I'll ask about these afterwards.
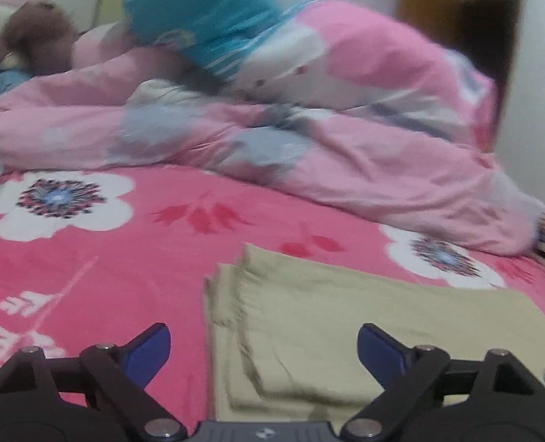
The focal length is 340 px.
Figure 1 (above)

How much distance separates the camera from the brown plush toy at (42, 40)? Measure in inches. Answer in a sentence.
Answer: The z-distance from the camera to the brown plush toy at (42, 40) is 27.7 inches.
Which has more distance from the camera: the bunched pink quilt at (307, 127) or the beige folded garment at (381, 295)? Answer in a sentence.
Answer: Checking the beige folded garment at (381, 295) against the bunched pink quilt at (307, 127), the farther from the camera turns out to be the bunched pink quilt.
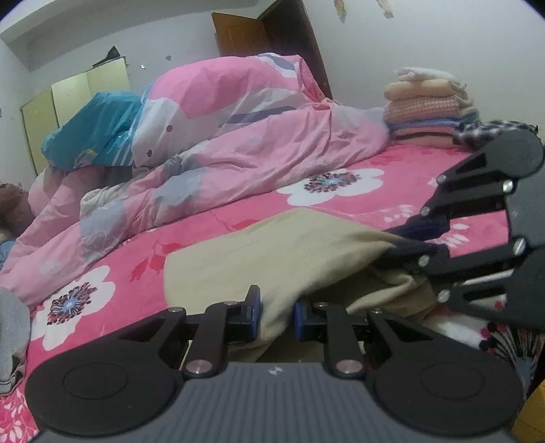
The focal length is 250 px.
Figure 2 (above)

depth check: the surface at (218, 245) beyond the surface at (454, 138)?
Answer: No.
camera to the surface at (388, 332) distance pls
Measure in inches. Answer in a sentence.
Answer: The surface at (388, 332) is at a depth of 2.9 inches.
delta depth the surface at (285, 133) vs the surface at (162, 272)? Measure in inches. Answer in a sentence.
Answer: The depth gap between the surface at (162, 272) and the farther surface at (285, 133) is 12.1 inches.
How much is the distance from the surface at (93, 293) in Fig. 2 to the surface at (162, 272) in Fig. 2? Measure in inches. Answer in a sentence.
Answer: A string stretched from the surface at (93, 293) in Fig. 2 to the surface at (162, 272) in Fig. 2 would measure 6.1 inches.
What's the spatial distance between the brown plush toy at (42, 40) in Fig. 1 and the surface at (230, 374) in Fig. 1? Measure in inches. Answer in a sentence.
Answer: As the crow flies, the brown plush toy at (42, 40) in Fig. 1 to the surface at (230, 374) in Fig. 1 is 39.6 inches.
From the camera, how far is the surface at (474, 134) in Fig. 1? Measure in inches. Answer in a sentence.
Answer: From where the picture was taken, the surface at (474, 134) in Fig. 1 is about 32.5 inches away.
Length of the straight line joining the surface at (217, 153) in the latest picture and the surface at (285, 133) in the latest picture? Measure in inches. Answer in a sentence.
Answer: In the real scene, the surface at (217, 153) in the latest picture and the surface at (285, 133) in the latest picture are separated by 7.9 inches, point to point.
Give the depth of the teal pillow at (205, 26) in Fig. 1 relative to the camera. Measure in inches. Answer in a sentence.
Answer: From the look of it, the teal pillow at (205, 26) in Fig. 1 is 26.7 inches from the camera.
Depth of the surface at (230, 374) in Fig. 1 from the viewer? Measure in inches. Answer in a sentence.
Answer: The range from the camera to the surface at (230, 374) in Fig. 1 is 7.5 inches.
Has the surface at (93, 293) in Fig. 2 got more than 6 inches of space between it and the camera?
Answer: Yes.
